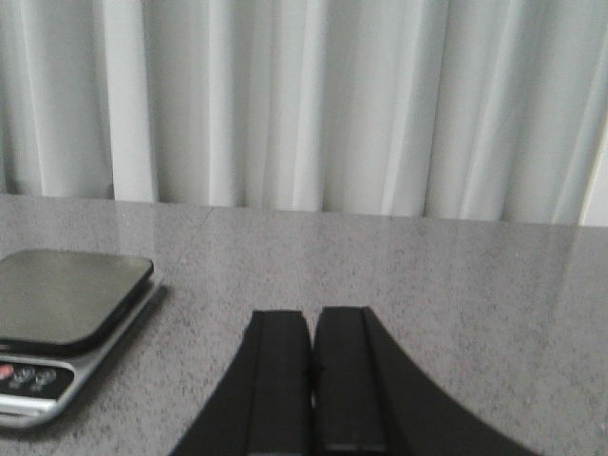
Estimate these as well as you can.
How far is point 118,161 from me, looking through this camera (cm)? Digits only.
71.3
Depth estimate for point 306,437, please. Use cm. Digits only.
7.0
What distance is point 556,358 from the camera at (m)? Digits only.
0.396
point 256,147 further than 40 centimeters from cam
Yes.
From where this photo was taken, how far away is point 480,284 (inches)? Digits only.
20.4
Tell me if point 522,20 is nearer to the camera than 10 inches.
No.
